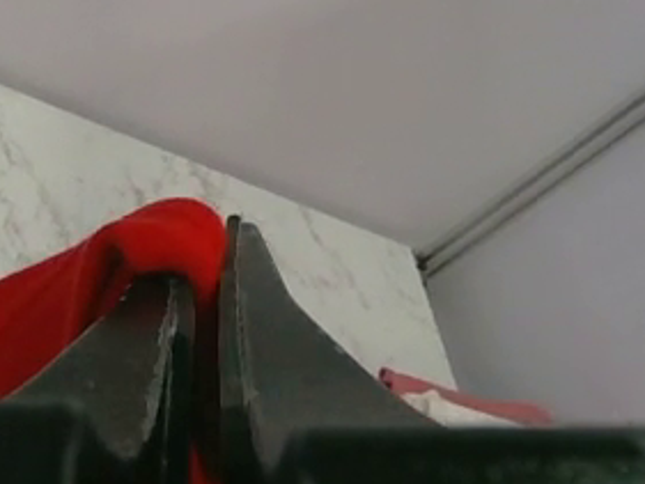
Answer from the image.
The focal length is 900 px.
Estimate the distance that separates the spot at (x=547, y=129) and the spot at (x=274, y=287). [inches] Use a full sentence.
In the real scene, the spot at (x=547, y=129) and the spot at (x=274, y=287) are separated by 41.8 inches, point to point.
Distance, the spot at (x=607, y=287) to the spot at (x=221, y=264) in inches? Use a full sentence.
Measured point to point, the spot at (x=607, y=287) and the spot at (x=221, y=264) are 40.9 inches apart.
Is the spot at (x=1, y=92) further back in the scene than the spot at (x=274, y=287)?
yes
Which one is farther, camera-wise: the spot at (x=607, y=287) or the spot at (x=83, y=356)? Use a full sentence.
Between the spot at (x=607, y=287) and the spot at (x=83, y=356), the greater distance from the camera belongs to the spot at (x=607, y=287).
